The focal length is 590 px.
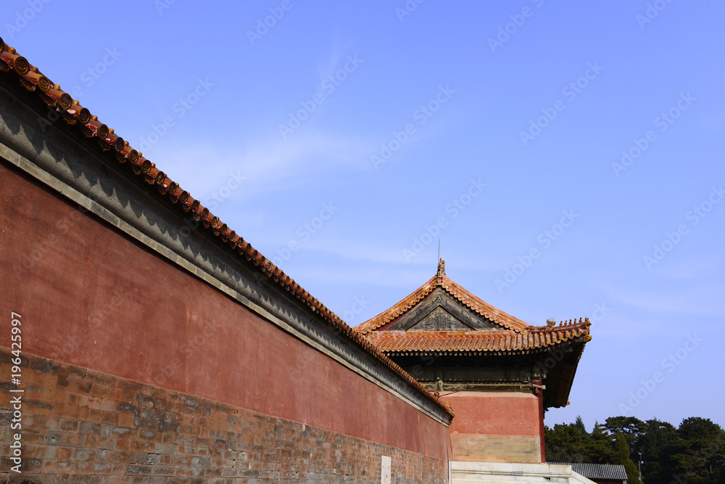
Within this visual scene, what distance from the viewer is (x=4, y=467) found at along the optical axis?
3271 mm

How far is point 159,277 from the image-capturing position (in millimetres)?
4867

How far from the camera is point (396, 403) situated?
1089cm

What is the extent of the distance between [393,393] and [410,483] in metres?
2.00

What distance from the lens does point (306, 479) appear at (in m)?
7.09

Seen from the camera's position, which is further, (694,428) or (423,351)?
(694,428)

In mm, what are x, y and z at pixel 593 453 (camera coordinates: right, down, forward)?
(23245, 21238, 59219)

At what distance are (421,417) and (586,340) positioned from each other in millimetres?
4457

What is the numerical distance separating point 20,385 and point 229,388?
241 centimetres

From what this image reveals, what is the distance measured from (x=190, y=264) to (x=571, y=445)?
61572 mm

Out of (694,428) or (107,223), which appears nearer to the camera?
(107,223)

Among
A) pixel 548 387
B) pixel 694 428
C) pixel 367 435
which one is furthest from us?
pixel 694 428

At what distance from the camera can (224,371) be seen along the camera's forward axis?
5598 mm

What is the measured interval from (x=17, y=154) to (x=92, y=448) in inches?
76.8

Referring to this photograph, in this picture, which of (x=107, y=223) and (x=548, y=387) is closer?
(x=107, y=223)

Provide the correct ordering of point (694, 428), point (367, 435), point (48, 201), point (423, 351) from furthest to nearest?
point (694, 428) > point (423, 351) > point (367, 435) > point (48, 201)

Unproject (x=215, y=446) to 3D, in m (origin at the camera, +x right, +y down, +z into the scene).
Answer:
(-1.32, 1.84, 5.29)

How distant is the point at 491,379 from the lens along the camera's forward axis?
1491cm

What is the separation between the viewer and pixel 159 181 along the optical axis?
15.2ft

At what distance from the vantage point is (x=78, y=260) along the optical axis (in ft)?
13.1

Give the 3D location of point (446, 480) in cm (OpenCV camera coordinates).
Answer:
(201, 567, 1402)

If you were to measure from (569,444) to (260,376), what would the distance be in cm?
6032

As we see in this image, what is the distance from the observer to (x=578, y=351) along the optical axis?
14.5 metres
